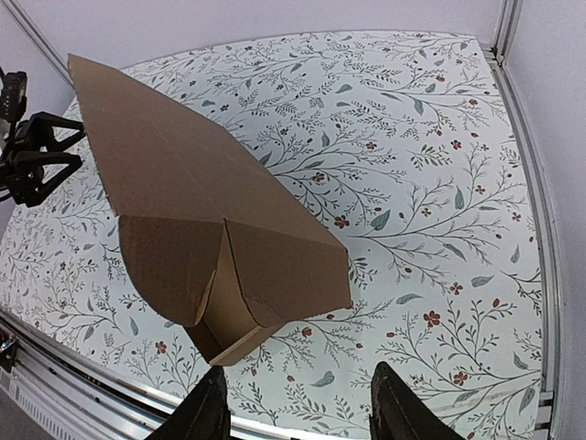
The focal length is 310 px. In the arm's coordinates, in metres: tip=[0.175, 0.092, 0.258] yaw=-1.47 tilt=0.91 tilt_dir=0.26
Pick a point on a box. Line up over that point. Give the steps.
Box: pixel (196, 183)
Going straight down, the gripper lands at: (345, 365)
Error right in the image ≈ -0.063 m
Error up in the image ≈ 0.101 m
Image right, in the arm's axes = (cos(yaw), sin(yaw)) = (cos(-1.47), sin(-1.47)) = (0.101, -0.995)
Image up, in the arm's axes = (-sin(yaw), cos(yaw)) = (0.995, 0.101)
Move = error right · image right + error up · image up = -0.063 · (0.101, -0.995) + 0.101 · (0.995, 0.101) = (0.094, 0.073) m
Target = tip + move = (0.175, 0.092) + (0.094, 0.073) = (0.269, 0.165) m
Distance to move = √(0.094² + 0.073²) = 0.119 m
Lined up already (within 0.02 m)? 0.119 ≥ 0.02, so no
